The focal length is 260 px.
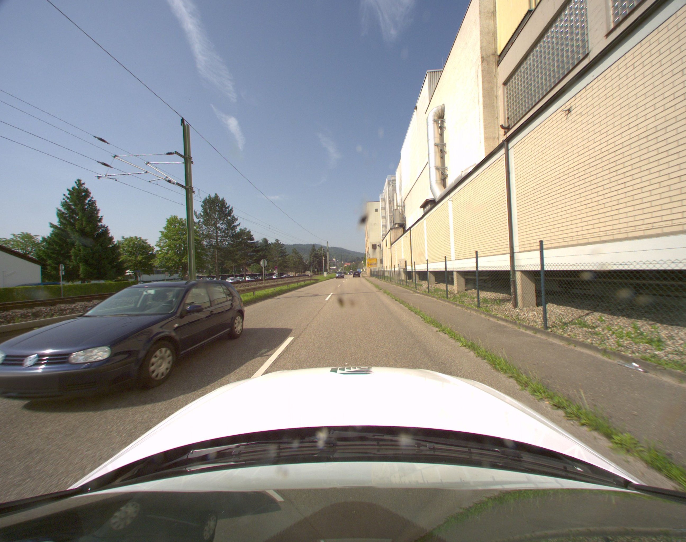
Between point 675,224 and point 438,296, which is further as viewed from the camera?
point 438,296

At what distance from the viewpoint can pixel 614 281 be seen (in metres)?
6.70

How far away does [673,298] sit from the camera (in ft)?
19.2

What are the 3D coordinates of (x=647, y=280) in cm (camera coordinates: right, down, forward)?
(683, 24, 584)

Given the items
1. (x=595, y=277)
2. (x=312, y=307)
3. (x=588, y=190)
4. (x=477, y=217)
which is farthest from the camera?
(x=312, y=307)

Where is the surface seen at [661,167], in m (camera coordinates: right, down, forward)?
(4.63, -1.49, 3.79)

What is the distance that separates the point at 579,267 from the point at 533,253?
1.40 m

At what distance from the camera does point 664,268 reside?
379 centimetres

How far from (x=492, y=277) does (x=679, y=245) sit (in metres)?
8.62

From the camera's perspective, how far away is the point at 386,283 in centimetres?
2765

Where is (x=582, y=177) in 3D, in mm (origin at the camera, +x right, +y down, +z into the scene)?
(4677, -1803, 5106)

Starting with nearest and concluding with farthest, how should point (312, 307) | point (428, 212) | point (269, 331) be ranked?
1. point (269, 331)
2. point (312, 307)
3. point (428, 212)

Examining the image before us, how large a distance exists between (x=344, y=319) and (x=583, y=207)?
6334 mm

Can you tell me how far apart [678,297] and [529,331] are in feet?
11.3

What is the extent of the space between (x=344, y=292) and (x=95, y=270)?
102ft

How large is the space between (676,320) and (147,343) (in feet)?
30.7

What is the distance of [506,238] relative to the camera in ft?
25.8

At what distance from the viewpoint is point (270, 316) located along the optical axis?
9066mm

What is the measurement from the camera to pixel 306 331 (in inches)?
265

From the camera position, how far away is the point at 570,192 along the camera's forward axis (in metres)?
5.42

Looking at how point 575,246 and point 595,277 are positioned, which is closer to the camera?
point 575,246

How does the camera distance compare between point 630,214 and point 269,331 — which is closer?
point 630,214

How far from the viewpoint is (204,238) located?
146ft
